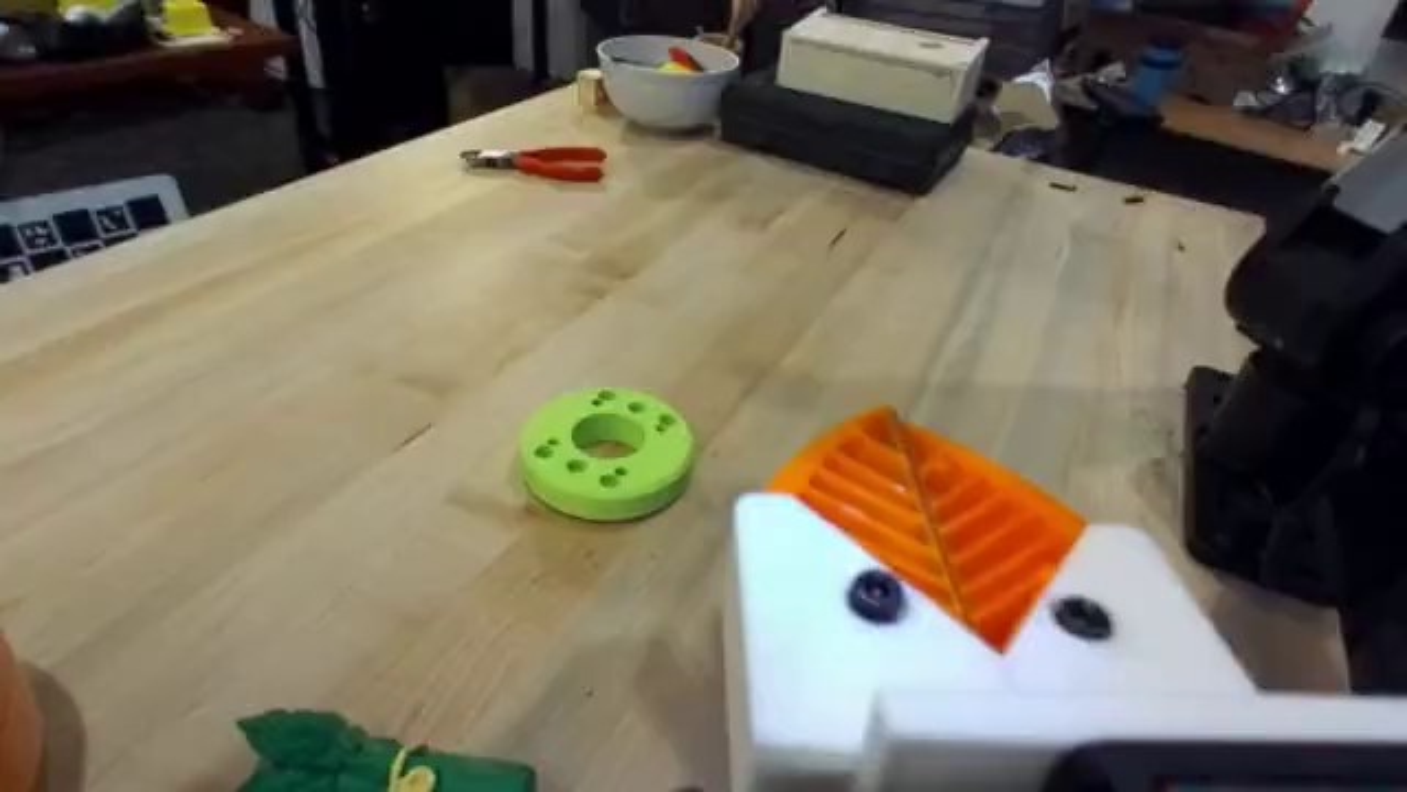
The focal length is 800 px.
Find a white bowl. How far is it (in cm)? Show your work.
Location: (667, 100)
Opposite edges: (605, 82), (728, 82)
Span in pixels = 728 - 605 = 123 px
True span ≈ 12.8 cm
Depth = focal length * true span / span in pixels = 800 * 12.8 / 123 = 83.3 cm
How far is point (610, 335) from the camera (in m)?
0.53
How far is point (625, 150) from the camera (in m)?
0.81
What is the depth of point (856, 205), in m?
0.75
